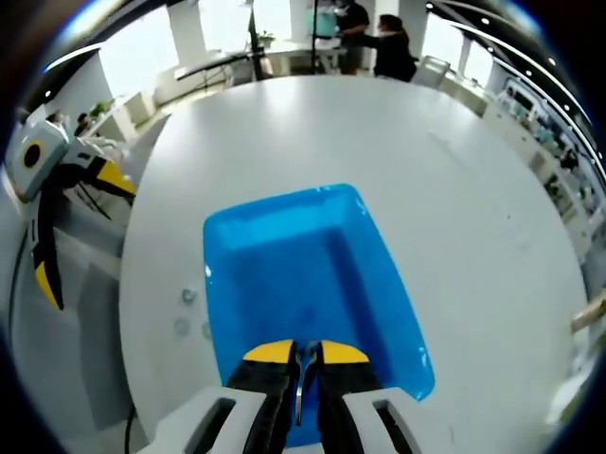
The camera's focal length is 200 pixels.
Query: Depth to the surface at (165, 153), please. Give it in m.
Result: Roughly 0.292 m from the viewpoint.
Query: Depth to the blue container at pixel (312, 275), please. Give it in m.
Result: Roughly 0.177 m from the viewpoint.
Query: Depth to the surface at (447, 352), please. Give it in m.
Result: Roughly 0.139 m from the viewpoint.
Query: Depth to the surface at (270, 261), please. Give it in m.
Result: Roughly 0.182 m from the viewpoint.
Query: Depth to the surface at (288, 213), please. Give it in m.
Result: Roughly 0.160 m from the viewpoint.
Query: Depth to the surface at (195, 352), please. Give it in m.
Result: Roughly 0.143 m from the viewpoint.
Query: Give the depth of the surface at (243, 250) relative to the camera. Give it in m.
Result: It's about 0.182 m away.
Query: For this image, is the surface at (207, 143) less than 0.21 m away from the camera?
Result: No.
